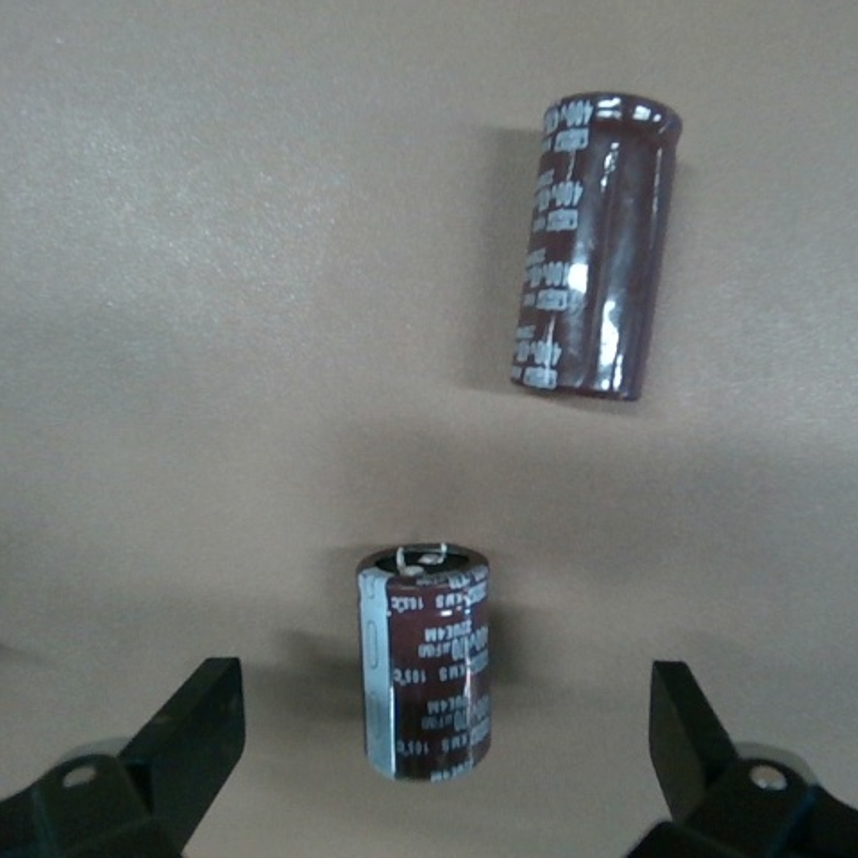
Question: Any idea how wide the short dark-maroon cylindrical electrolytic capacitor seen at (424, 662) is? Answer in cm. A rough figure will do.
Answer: 3 centimetres

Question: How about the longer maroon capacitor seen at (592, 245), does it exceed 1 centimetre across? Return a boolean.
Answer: true

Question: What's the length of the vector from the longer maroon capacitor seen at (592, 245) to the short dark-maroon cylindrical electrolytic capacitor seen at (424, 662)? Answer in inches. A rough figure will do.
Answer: 4 inches

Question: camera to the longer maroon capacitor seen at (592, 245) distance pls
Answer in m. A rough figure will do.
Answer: 0.14 metres

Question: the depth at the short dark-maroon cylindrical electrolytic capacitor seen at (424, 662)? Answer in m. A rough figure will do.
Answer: 0.15 metres

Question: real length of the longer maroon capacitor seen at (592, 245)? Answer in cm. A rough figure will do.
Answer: 6 centimetres

